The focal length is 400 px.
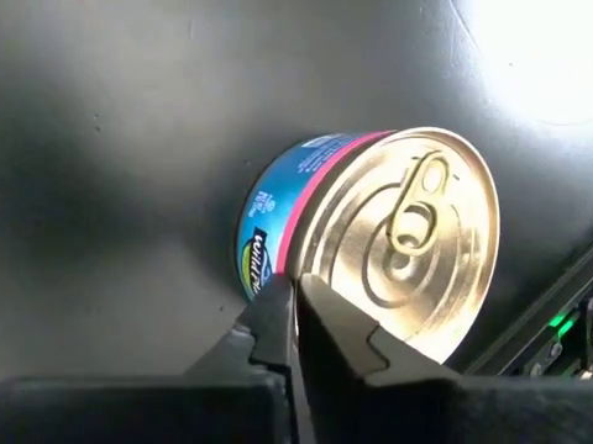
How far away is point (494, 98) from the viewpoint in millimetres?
189

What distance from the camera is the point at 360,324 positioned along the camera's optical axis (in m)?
0.074

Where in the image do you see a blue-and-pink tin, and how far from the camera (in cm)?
(373, 234), 11.8 cm

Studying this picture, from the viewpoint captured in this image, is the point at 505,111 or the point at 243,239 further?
the point at 505,111

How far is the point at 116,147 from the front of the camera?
10.6cm

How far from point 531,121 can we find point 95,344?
0.217 m

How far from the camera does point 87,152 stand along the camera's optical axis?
0.102m

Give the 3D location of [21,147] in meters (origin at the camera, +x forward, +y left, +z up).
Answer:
(0.094, 0.069, 0.019)

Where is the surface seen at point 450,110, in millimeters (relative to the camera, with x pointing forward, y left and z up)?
(175, -64, 47)

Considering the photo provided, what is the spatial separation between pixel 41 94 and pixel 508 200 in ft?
0.680

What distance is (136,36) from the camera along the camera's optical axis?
0.339 feet

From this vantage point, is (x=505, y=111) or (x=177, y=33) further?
(x=505, y=111)

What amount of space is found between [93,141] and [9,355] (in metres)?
0.063

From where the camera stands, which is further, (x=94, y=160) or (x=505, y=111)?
(x=505, y=111)

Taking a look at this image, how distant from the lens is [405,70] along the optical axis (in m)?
0.157

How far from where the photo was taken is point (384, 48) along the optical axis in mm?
150

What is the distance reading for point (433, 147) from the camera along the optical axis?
0.119m

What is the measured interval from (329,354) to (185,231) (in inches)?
2.61
